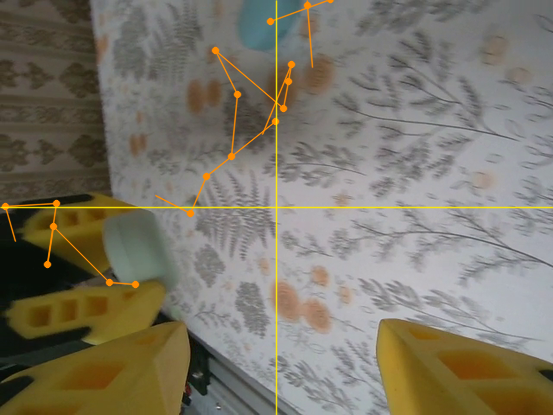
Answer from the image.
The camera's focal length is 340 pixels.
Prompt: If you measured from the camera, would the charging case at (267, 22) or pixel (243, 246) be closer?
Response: That's the charging case at (267, 22).

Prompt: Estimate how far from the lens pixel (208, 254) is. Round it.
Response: About 42 cm from the camera.

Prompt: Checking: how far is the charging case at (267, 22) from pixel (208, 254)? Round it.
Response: ~27 cm

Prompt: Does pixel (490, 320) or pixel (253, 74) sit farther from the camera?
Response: That would be pixel (253, 74).

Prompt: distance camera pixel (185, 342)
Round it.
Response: About 9 cm from the camera.

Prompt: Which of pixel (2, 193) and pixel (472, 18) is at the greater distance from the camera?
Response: Pixel (2, 193) is deeper.

